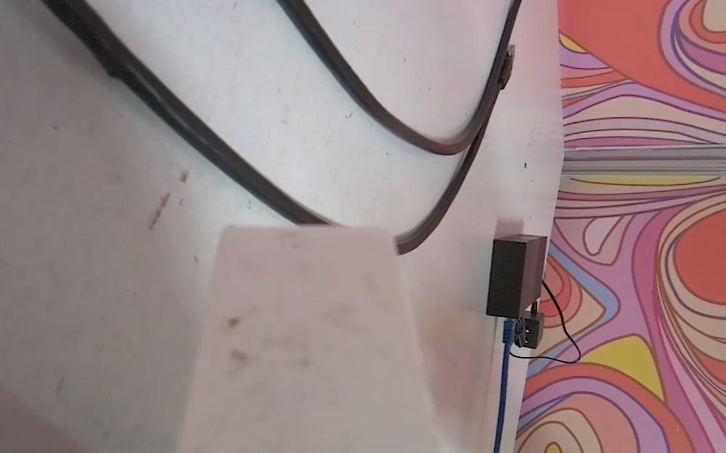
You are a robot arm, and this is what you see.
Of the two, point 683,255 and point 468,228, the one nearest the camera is point 468,228.
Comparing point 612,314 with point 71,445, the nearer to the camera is point 71,445.
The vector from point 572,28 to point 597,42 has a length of 4.4 centimeters.
